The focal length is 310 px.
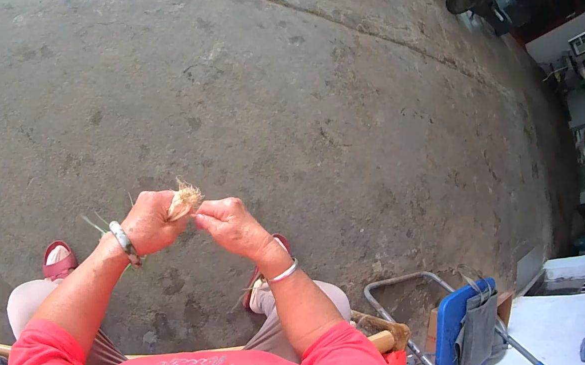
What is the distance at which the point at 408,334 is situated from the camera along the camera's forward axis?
77.6 centimetres

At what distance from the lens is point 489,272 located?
1649mm

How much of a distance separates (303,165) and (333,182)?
0.126 metres

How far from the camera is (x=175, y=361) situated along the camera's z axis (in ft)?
0.961

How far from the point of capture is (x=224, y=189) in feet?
2.959

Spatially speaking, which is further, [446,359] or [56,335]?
[446,359]

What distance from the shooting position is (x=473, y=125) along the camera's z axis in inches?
68.69

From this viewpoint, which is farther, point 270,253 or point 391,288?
point 391,288

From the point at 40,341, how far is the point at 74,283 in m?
0.092

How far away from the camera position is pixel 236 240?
41.4 centimetres

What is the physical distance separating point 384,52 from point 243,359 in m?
1.452

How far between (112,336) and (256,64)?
3.267 ft

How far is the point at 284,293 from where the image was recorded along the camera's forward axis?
0.427 metres

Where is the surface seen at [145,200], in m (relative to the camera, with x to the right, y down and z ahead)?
(-0.194, 0.027, 0.380)

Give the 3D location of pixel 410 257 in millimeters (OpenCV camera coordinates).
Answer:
(518, 327, 1246)

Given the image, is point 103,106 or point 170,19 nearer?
point 103,106

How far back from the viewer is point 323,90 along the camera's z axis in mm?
1149

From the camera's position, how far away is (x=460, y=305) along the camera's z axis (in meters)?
0.816

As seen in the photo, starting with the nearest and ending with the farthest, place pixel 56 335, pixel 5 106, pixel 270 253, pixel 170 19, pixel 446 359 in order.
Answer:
pixel 56 335 < pixel 270 253 < pixel 5 106 < pixel 446 359 < pixel 170 19

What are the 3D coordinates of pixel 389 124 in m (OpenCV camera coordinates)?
(0.432, -0.242, 1.293)

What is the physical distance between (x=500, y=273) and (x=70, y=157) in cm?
247.2

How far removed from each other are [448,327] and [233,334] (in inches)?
25.78

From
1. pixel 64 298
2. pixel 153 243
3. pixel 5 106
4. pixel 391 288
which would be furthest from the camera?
pixel 391 288
